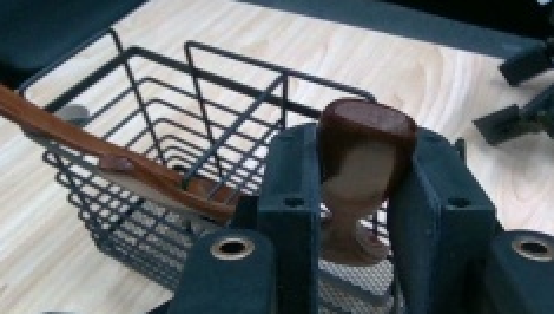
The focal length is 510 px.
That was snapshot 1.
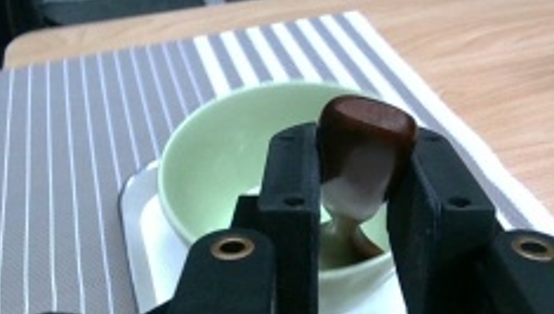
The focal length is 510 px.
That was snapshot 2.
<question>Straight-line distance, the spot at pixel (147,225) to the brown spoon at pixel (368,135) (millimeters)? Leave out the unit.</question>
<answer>213</answer>
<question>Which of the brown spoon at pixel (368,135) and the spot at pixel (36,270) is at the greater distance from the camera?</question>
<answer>spot at pixel (36,270)</answer>
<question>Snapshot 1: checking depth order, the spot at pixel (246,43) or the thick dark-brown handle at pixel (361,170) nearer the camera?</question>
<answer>thick dark-brown handle at pixel (361,170)</answer>
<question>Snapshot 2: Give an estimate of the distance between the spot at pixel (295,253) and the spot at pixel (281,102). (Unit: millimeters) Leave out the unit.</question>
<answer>193</answer>
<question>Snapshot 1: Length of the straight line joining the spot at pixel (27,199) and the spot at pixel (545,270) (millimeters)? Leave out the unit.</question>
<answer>418</answer>
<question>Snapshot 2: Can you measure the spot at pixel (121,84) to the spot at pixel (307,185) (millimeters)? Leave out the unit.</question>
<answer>332</answer>
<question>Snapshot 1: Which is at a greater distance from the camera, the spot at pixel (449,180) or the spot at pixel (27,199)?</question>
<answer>spot at pixel (27,199)</answer>
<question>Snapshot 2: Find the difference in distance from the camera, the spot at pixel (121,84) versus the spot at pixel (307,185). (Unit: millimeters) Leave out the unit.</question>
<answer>304</answer>
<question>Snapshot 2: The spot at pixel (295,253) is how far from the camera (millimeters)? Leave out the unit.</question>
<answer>77</answer>
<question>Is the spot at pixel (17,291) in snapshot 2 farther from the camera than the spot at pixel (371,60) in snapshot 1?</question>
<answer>no</answer>
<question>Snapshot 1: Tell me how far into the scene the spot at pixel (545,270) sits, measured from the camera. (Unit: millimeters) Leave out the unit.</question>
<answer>65</answer>
